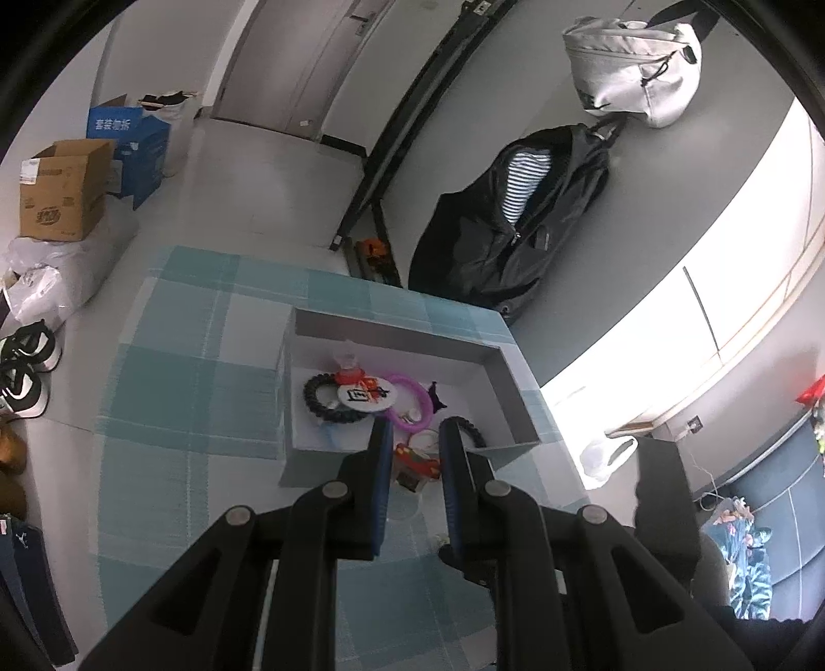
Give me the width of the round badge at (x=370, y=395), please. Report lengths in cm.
about 4.2 cm

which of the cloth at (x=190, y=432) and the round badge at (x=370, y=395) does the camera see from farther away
the round badge

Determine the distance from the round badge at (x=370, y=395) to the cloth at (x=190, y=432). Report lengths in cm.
about 12.8 cm

